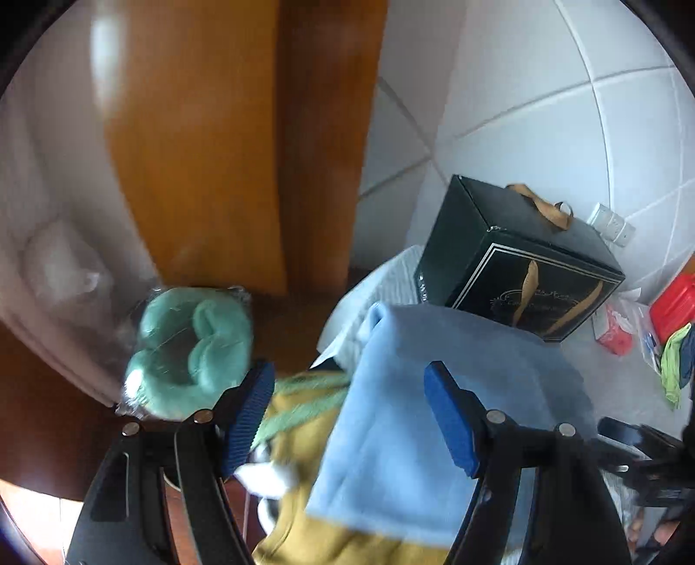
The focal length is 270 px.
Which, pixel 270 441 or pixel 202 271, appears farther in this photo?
pixel 202 271

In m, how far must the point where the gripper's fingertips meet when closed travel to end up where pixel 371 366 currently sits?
0.015

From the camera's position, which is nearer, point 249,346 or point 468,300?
point 468,300

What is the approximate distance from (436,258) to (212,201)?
0.337m

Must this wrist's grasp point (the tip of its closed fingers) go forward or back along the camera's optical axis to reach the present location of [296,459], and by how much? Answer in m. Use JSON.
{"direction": "forward", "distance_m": 0.021}

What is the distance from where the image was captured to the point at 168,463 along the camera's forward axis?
0.057 meters

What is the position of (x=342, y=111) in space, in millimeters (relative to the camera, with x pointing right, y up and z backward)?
(-7, 246, -301)

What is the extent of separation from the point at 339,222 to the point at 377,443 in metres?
0.388

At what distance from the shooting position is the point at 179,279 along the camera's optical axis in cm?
49.8

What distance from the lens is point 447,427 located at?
0.270ft

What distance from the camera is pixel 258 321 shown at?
19.92 inches

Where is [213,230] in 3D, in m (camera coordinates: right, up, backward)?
(-0.226, 0.105, -0.405)

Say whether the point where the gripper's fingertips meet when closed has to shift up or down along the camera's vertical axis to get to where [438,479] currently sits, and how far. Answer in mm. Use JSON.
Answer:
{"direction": "down", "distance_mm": 56}

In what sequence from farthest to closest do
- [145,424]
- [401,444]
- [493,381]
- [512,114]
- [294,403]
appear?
[512,114], [294,403], [493,381], [401,444], [145,424]

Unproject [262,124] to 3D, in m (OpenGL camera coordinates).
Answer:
(-0.106, 0.209, -0.273)

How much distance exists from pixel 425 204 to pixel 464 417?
0.522m

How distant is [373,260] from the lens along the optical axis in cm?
65.9

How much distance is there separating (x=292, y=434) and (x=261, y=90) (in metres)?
0.351

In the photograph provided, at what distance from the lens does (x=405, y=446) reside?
0.366 ft

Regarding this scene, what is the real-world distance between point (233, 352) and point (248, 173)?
27.7 centimetres

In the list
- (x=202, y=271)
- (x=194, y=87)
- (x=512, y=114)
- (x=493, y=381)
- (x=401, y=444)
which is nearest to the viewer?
(x=401, y=444)

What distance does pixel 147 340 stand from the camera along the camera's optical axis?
383 millimetres

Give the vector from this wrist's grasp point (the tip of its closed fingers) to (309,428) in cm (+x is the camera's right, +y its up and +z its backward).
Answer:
(-2.6, -5.8, -3.4)

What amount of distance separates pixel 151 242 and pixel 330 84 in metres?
0.433

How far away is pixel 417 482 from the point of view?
0.101 meters

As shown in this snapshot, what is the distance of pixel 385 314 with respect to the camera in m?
0.165

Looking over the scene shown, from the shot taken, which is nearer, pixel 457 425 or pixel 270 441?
pixel 457 425
